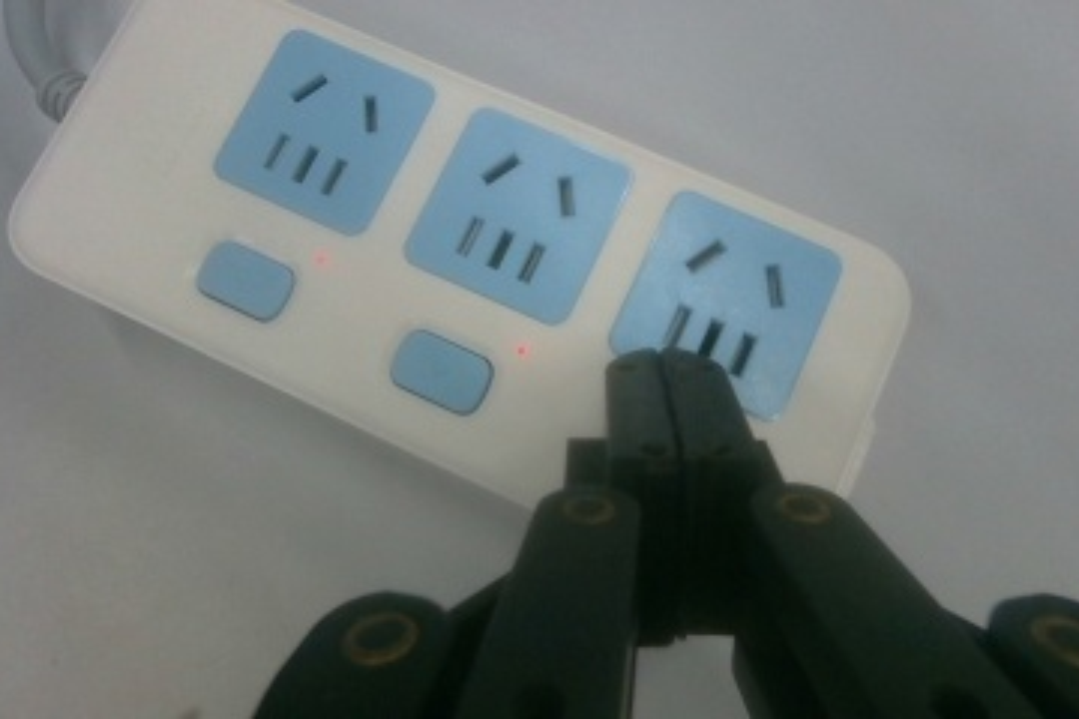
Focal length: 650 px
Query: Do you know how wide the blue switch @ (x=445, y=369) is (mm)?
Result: about 11mm
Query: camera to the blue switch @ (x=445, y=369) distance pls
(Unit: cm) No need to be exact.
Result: about 12cm
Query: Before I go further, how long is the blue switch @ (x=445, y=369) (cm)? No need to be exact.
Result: about 2cm
